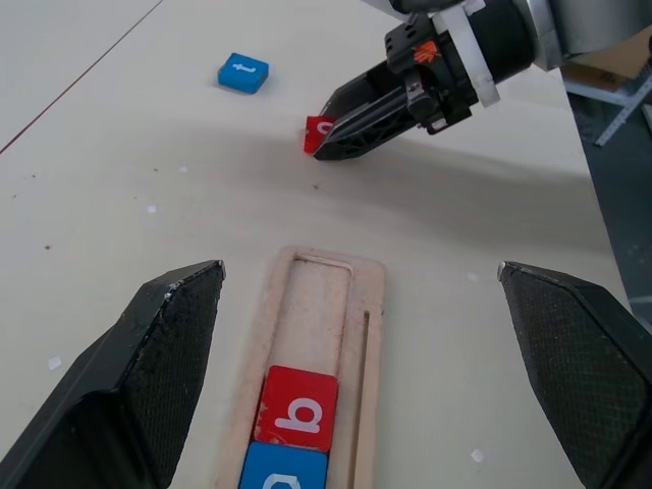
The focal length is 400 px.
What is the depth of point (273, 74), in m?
0.307
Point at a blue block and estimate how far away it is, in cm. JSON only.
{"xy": [284, 471], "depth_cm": 15.3}
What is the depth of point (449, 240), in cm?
24.2
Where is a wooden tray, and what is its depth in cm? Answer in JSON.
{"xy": [324, 306], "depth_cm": 20.5}
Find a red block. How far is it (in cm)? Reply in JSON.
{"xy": [314, 129], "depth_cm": 26.2}
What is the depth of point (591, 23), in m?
0.193
